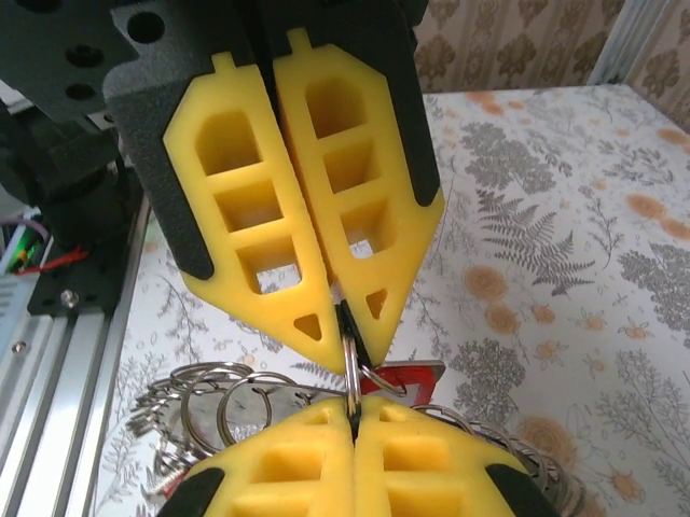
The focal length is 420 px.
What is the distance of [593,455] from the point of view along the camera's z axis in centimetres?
29.4

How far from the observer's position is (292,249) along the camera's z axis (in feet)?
0.291

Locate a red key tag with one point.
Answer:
[418,377]

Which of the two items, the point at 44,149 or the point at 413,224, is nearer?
the point at 413,224

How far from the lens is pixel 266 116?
0.075 meters

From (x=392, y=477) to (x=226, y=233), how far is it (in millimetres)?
50

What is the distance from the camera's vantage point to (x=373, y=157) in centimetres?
8.5

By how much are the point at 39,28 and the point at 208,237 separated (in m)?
0.049

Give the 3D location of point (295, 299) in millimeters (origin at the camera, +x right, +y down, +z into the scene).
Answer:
(-10, 8, 83)

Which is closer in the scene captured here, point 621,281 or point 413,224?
point 413,224

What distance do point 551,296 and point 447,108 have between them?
1.100 ft

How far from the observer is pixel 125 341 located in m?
0.344

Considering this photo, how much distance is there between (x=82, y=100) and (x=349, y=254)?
0.241ft

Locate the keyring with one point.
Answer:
(349, 361)

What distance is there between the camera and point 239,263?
0.262 ft

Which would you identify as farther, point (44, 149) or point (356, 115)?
point (44, 149)

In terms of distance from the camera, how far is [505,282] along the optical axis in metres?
0.395

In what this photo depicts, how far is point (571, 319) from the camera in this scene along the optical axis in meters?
0.369

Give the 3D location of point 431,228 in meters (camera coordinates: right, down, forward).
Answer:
(0.017, -0.006, 0.087)
